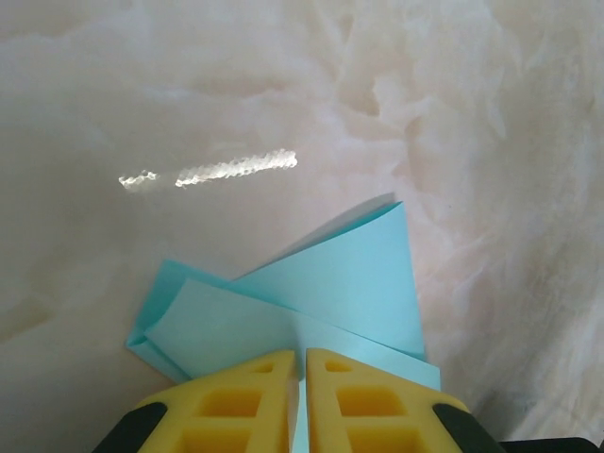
Prompt: Does the spot at pixel x=309, y=288 sit beyond the 0.21 meters mark from the camera?
Response: No

Prompt: Does the spot at pixel x=318, y=161 sit beyond the 0.042 meters mark from the camera?
Response: Yes

Prompt: Does the spot at pixel x=125, y=248 sit beyond the 0.2 meters mark from the camera?
Response: No

Prompt: Does the spot at pixel x=382, y=259 sit beyond the 0.06 meters mark from the camera?
Response: Yes

Prompt: Does the spot at pixel x=496, y=190 sit beyond the 0.23 meters mark from the camera?
Response: No

Prompt: Does the spot at pixel x=149, y=269 sit beyond the 0.1 meters mark from the camera?
Response: No

Prompt: Give me the range from the camera to the spot at pixel x=554, y=209. In meters, please.
Response: 0.173

